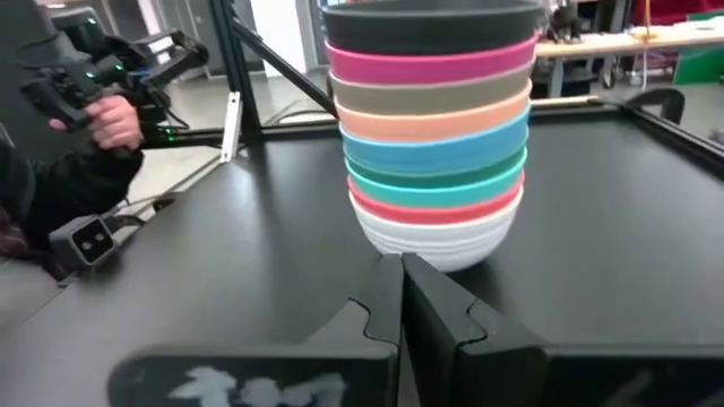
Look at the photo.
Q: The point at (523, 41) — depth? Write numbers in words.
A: Two hundred twenty-seven millimetres
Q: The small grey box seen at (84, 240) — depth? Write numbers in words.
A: Four hundred six millimetres
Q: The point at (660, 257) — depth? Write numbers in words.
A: Three hundred thirty-one millimetres
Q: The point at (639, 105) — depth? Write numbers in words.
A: Six hundred eighty millimetres
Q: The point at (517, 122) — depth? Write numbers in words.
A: Two hundred fifty-five millimetres
